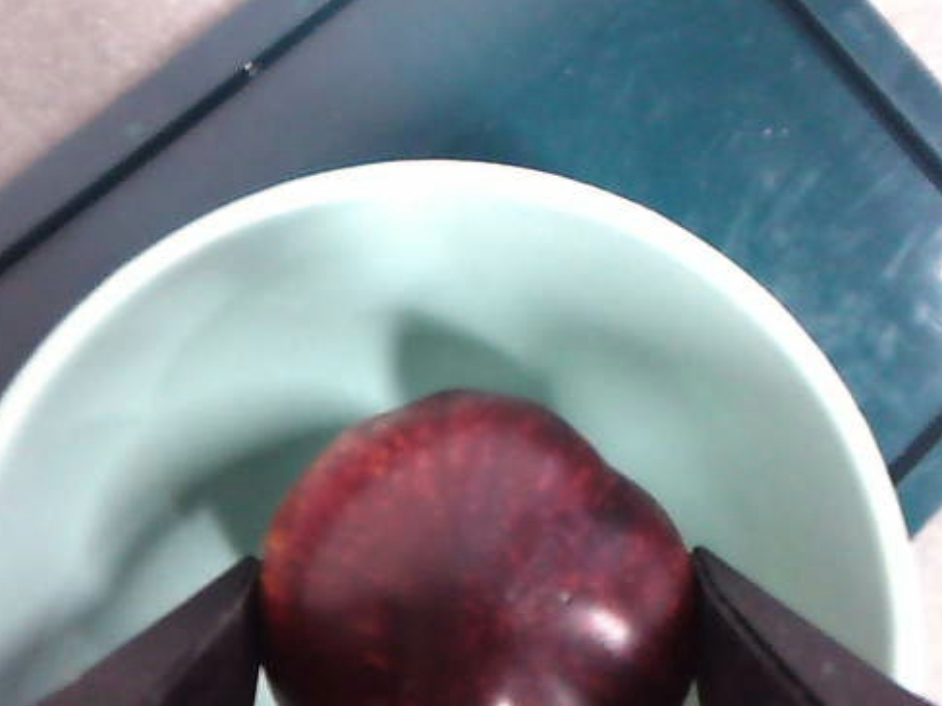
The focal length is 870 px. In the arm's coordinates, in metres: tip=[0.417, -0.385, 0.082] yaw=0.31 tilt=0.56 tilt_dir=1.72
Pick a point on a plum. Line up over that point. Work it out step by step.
Plum: at (479, 606)
Where the gripper would land: (486, 578)
Gap right in the image ~ -0.004 m
Gap up in the image ~ -0.002 m
Image right, in the arm's axes = (cos(yaw), sin(yaw)) = (cos(0.31), sin(0.31)) = (0.952, 0.305)
Image up, in the arm's axes = (-sin(yaw), cos(yaw)) = (-0.305, 0.952)
Move = gap right * image right + gap up * image up = -0.004 * (0.952, 0.305) + (-0.002) * (-0.305, 0.952) = (-0.003, -0.003) m
Target = tip + move = (0.417, -0.385) + (-0.003, -0.003) = (0.414, -0.388) m
Length of the move = sqrt((-0.003)**2 + (-0.003)**2) = 0.004 m
Lined up to begin with (within 0.02 m)? 0.004 < 0.02, so yes
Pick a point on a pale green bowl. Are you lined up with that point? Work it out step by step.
Pale green bowl: at (139, 406)
Where the gripper would land: (486, 578)
Gap right in the image ~ -0.050 m
Gap up in the image ~ 0.024 m
Image right, in the arm's axes = (cos(yaw), sin(yaw)) = (cos(0.31), sin(0.31)) = (0.952, 0.305)
Image up, in the arm's axes = (-sin(yaw), cos(yaw)) = (-0.305, 0.952)
Move = gap right * image right + gap up * image up = -0.050 * (0.952, 0.305) + 0.024 * (-0.305, 0.952) = (-0.055, 0.008) m
Target = tip + move = (0.417, -0.385) + (-0.055, 0.008) = (0.362, -0.377) m
Length of the move = sqrt((-0.055)**2 + 0.008**2) = 0.056 m
Lined up (within 0.02 m)? 0.056 >= 0.02, so no
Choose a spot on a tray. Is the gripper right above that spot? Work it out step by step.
Tray: at (661, 78)
Where the gripper would land: (486, 578)
Gap right in the image ~ 0.040 m
Gap up in the image ~ 0.098 m
Image right, in the arm's axes = (cos(yaw), sin(yaw)) = (cos(0.31), sin(0.31)) = (0.952, 0.305)
Image up, in the arm's axes = (-sin(yaw), cos(yaw)) = (-0.305, 0.952)
Move = gap right * image right + gap up * image up = 0.040 * (0.952, 0.305) + 0.098 * (-0.305, 0.952) = (0.008, 0.105) m
Target = tip + move = (0.417, -0.385) + (0.008, 0.105) = (0.425, -0.280) m
Length of the move = sqrt(0.008**2 + 0.105**2) = 0.105 m
Lined up (within 0.02 m)? 0.105 >= 0.02, so no
